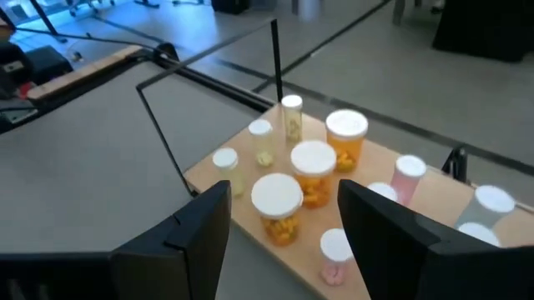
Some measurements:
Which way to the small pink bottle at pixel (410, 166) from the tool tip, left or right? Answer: With respect to the fingers, the small pink bottle at pixel (410, 166) is located on the right.
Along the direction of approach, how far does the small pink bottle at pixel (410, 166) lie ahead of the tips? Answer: The small pink bottle at pixel (410, 166) lies ahead of the gripper tips, along the gripper axis, by 13.3 centimeters.
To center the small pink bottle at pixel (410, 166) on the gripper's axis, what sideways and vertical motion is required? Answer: The in-plane displacement from the gripper axis to the small pink bottle at pixel (410, 166) amounts to 12.3 centimeters to the right and 4.7 centimeters down.
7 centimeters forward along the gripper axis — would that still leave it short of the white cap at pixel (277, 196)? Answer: Yes
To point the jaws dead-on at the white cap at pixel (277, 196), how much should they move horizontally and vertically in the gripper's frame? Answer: The alignment correction needed for the white cap at pixel (277, 196) in the end effector's frame is 0.1 centimeters to the left and 6.6 centimeters down.
